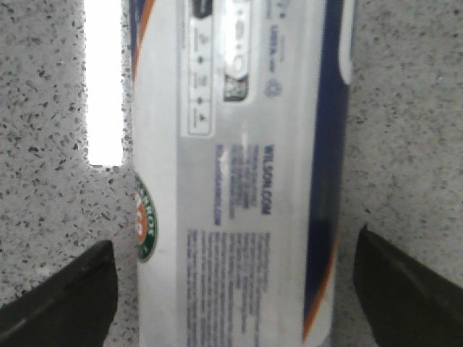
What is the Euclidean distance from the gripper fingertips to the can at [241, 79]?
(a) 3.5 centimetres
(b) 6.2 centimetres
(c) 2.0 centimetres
b

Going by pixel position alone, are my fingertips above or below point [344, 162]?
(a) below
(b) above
a

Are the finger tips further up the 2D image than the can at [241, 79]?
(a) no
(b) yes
a

